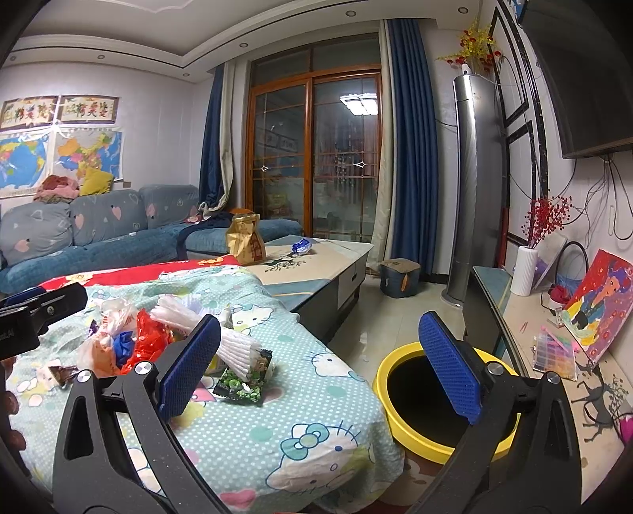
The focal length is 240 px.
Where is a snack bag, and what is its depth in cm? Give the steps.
Location: (245, 243)
Edges: (226, 242), (261, 236)
Apparent size = √((261 - 226)² + (242 - 236)²) = 36 px
Actual size ≈ 18.1 cm
Distance from the camera = focal length × actual size / apparent size = 240 × 18.1 / 36 = 120.7 cm
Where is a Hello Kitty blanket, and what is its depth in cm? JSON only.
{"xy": [317, 441], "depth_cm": 17.6}
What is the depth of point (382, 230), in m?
2.077
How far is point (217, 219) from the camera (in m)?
2.402
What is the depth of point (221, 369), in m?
0.258
